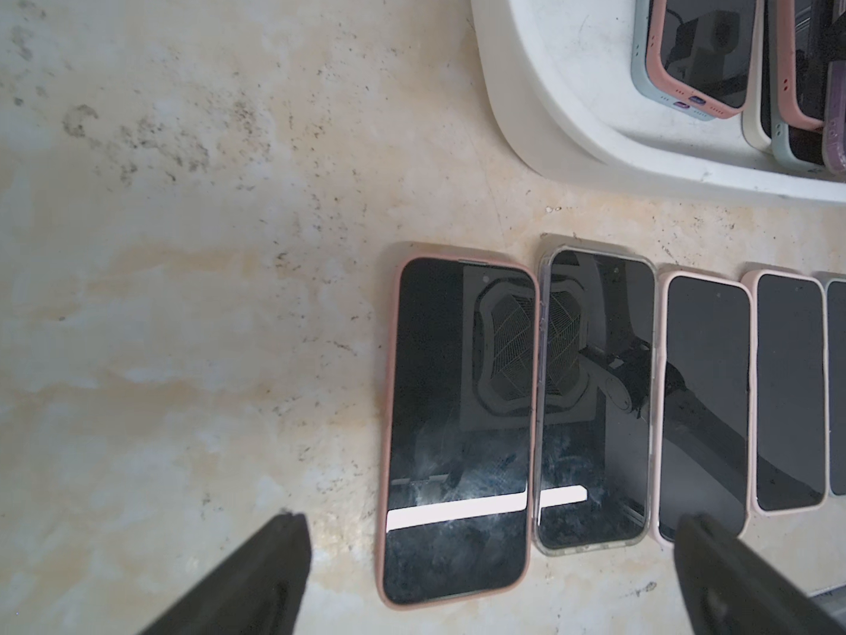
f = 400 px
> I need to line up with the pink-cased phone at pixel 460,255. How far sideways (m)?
0.008m to the left
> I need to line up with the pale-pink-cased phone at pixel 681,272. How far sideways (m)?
0.122m to the right
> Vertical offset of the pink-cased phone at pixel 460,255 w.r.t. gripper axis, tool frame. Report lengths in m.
0.018m up
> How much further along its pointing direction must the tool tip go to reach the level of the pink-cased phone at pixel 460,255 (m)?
0.116m
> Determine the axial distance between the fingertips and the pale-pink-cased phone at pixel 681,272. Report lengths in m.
0.156m
